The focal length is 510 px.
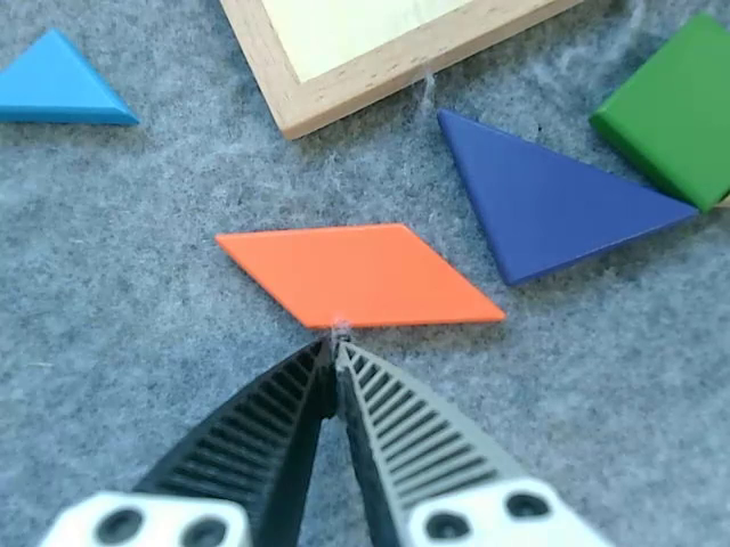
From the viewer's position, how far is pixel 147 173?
0.468 ft

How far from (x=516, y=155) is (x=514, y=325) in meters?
0.04

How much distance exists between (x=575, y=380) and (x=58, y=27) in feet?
0.56

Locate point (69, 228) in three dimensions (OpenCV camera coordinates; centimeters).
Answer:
(-8.3, -1.2, 14.4)

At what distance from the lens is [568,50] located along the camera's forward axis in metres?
0.13

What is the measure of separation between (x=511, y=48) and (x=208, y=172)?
87mm

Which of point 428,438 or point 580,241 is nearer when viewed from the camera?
point 428,438

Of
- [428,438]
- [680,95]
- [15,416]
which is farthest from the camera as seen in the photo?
[15,416]

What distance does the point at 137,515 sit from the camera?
0.07 metres

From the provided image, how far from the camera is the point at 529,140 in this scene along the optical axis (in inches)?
5.24

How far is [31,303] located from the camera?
5.66 inches

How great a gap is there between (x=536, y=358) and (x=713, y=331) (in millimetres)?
42

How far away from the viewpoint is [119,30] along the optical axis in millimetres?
147

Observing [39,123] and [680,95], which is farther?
[39,123]

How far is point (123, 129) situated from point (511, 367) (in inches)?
4.84

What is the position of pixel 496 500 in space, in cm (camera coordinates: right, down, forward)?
(1.8, 3.1, 7.1)

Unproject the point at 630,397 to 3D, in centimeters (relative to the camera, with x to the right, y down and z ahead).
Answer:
(6.4, 3.0, 12.6)

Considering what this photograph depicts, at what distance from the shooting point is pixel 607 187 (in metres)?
0.12

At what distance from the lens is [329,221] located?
0.449ft

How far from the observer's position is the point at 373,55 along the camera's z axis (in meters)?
0.13

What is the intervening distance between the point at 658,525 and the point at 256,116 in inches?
5.69

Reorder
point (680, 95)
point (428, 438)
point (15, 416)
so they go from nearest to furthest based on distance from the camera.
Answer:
point (428, 438) → point (680, 95) → point (15, 416)
